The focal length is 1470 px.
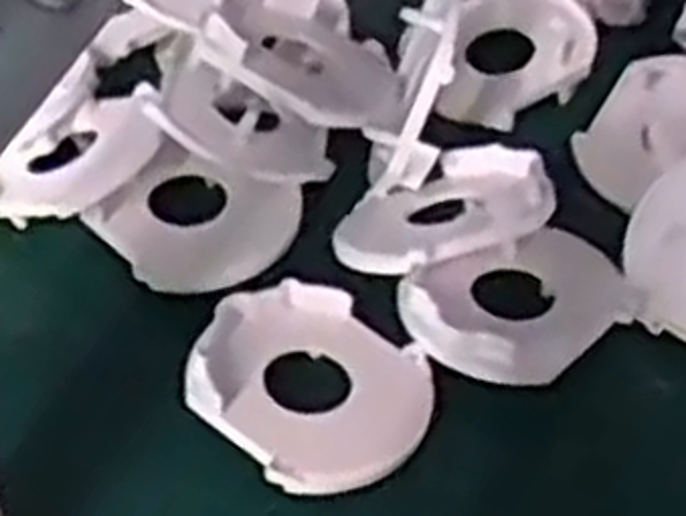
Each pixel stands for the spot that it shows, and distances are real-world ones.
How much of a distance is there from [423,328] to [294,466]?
0.061 m

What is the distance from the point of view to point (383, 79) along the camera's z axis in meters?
0.506

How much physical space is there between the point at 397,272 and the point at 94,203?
0.103 metres

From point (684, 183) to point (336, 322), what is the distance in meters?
0.111

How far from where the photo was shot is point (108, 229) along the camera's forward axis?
0.469 metres

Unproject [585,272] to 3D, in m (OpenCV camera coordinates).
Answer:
(0.075, 0.004, 0.455)

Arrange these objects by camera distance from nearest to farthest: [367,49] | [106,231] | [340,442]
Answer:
1. [340,442]
2. [106,231]
3. [367,49]

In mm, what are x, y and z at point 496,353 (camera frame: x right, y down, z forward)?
(44, 27, 422)

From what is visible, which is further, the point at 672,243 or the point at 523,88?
the point at 523,88

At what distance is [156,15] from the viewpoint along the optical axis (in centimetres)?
51.4

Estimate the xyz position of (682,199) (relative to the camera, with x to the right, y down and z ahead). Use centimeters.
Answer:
(10.1, -1.7, 43.7)

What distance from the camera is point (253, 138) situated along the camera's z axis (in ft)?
1.585

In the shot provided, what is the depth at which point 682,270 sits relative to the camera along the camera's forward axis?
44.4 centimetres

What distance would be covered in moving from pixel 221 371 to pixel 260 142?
9.8 centimetres

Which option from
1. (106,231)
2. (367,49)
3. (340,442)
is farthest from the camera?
(367,49)

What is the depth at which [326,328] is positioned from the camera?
438 mm

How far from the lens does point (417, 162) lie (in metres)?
0.468

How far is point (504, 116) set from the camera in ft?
1.724

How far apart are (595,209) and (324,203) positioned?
9.4 centimetres

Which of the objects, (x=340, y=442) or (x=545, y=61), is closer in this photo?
(x=340, y=442)

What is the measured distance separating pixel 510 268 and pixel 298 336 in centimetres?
7.1

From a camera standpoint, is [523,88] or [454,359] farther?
[523,88]

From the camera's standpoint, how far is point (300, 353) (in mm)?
431
